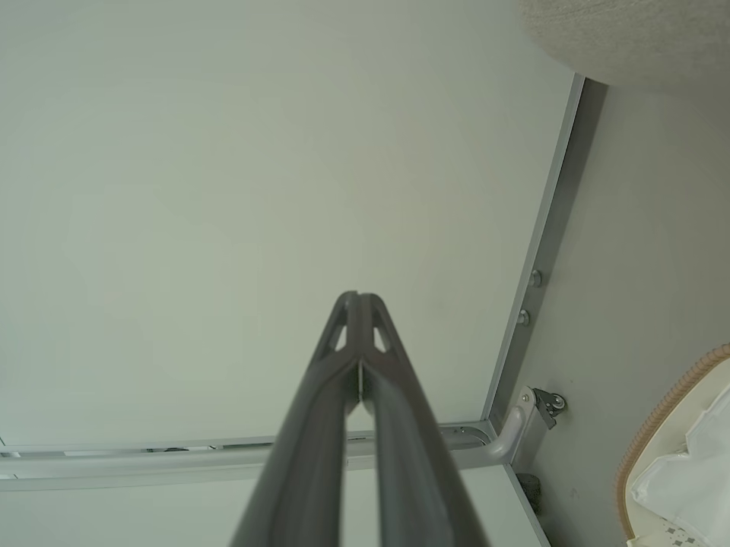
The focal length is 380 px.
The basket at pixel x=690, y=380 closer than the spot at x=378, y=263? Return JSON.
=> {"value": true}
Tell me the distance from the viewpoint to the spot at x=306, y=285. In centimetres, please. Return JSON.
=> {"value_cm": 71.7}
Can you tell me whether the spot at x=713, y=143 or the spot at x=209, y=455 is closer to the camera? Return JSON.
=> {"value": "spot at x=713, y=143"}
Judging from the image, how far is the spot at x=608, y=234 from the basket at pixel x=690, y=380, in centimetres? Return JSON.
=> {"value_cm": 34.7}
How far does the spot at x=648, y=151 lie from the point of view of this shot, in centimetres? Return JSON.
=> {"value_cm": 55.6}
How far is the spot at x=65, y=226 from where the picture was taken, in centimetres? Return JSON.
=> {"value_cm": 59.1}
I want to know how far the spot at x=608, y=234 is from the camera. In centimetres, please. Return JSON.
=> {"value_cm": 63.8}
The spot at x=648, y=151 from the spot at x=65, y=226, distance, in centimetres? Return JSON.
=> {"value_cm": 93.0}
